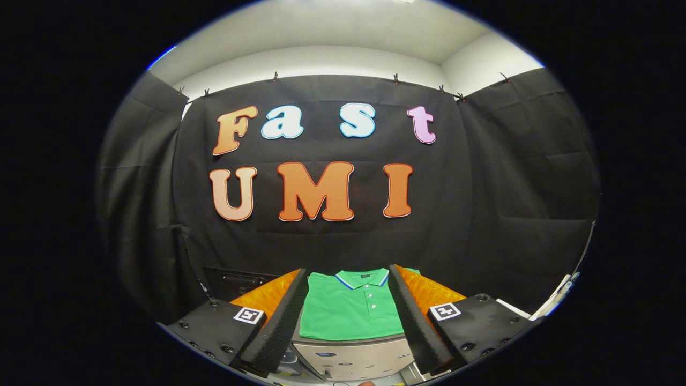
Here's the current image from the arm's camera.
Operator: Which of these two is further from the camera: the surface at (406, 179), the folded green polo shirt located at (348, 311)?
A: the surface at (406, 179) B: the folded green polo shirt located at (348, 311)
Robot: A
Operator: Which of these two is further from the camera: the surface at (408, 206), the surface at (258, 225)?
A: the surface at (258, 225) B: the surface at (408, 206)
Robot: B
